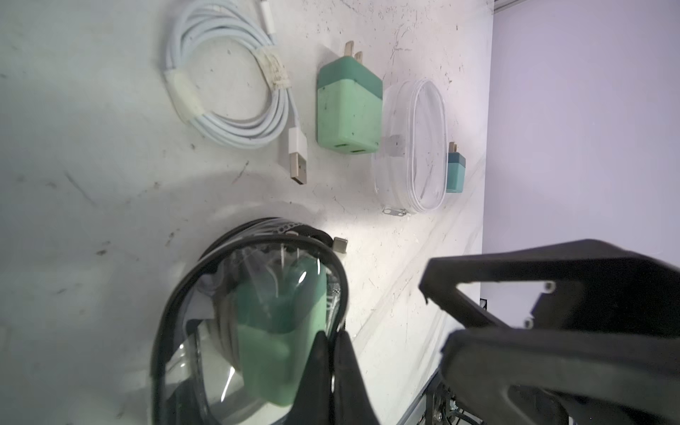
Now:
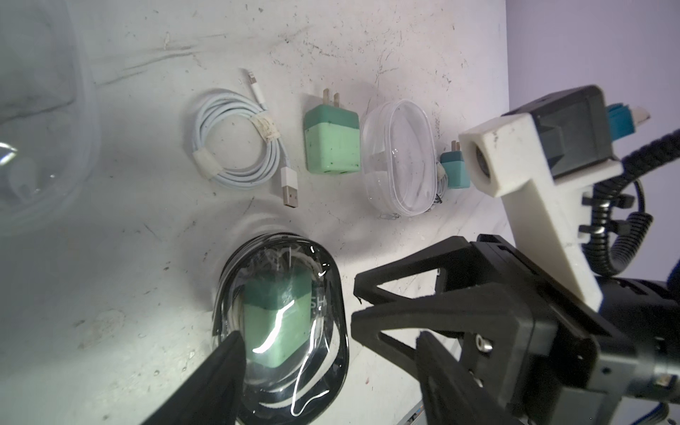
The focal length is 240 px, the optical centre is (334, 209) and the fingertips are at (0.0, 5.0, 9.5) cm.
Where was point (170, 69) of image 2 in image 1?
out of view
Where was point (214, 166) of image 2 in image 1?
[198, 103]
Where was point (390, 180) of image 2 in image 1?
[408, 169]
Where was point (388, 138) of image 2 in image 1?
[411, 119]
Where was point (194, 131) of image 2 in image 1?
[172, 40]
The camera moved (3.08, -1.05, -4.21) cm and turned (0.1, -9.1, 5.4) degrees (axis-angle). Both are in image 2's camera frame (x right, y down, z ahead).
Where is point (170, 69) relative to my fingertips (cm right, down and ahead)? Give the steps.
Match in image 1: out of view, so can't triangulate
Estimated depth ≈ 13.8 cm
Right of the camera ≈ -9.4 cm
Down from the camera ≈ -7.5 cm
From the fingertips = (right, down, depth) − fingertips = (-9.4, -7.5, 13.8) − (0.0, 5.0, 9.5) = (-9.4, -12.5, 4.3) cm
Between the fingers? no
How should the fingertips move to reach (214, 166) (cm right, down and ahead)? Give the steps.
Match in image 1: (198, 103)
Lens distortion: small
Without the rotation = (198, 103) rotated by (-0.1, 9.1, -5.4) degrees = (236, 122)
Parallax in y = 122 − 166 = -44 px
Pixels from centre = 122 − 209 = -87 px
Depth = (focal length × move down − pixels from centre × move ahead) ÷ parallax = (240 × (-1.05) − (-87) × (-4.21)) ÷ (-44) = (-252 − 366.27) ÷ (-44) = -618.27 ÷ (-44) = 14.1 cm
Right of the camera ≈ -7.0 cm
Down from the camera ≈ -2.3 cm
From the fingertips = (right, down, depth) − fingertips = (-7.0, -2.3, 14.1) − (0.0, 5.0, 9.5) = (-7.0, -7.3, 4.6) cm
Between the fingers? no
